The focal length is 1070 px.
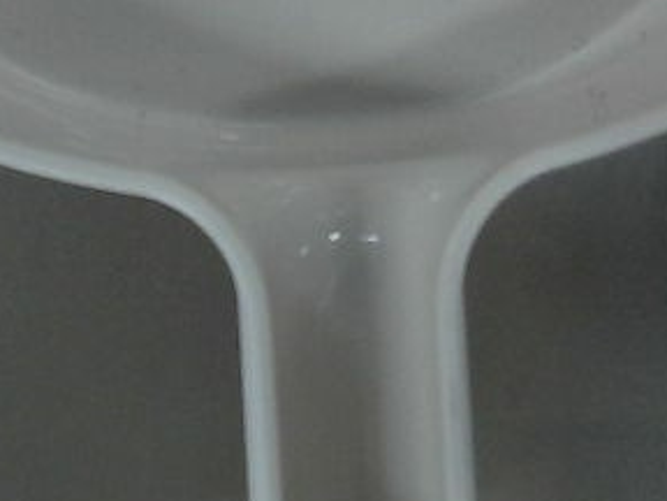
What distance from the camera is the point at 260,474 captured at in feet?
0.46

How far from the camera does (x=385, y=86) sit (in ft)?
0.63

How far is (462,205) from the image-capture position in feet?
0.48

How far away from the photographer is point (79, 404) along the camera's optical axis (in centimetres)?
22.3

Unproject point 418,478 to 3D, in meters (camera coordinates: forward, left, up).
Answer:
(0.141, -0.011, -0.030)

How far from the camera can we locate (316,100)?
193 millimetres

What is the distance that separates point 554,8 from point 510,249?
5.1cm

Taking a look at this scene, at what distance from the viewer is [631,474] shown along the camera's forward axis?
0.755 feet

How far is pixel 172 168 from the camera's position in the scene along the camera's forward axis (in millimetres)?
153

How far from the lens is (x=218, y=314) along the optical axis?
0.22m

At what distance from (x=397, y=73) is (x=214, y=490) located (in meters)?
0.10

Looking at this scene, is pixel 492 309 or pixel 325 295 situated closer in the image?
pixel 325 295

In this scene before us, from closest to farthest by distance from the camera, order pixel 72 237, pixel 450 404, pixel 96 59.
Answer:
pixel 450 404 < pixel 96 59 < pixel 72 237

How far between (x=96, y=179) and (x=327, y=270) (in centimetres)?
3.4

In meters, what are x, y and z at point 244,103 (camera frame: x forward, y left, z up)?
(0.192, 0.016, 0.026)

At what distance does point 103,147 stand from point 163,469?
0.09 metres

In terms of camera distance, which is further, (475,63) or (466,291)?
(466,291)

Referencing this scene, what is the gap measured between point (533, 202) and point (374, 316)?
86 mm

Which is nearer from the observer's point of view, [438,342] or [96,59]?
[438,342]

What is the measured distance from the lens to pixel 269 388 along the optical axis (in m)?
0.14

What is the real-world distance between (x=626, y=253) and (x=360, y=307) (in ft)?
0.32

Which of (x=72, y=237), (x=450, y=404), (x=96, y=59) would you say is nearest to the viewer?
(x=450, y=404)

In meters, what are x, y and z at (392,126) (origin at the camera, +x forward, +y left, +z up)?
(0.189, -0.010, 0.021)
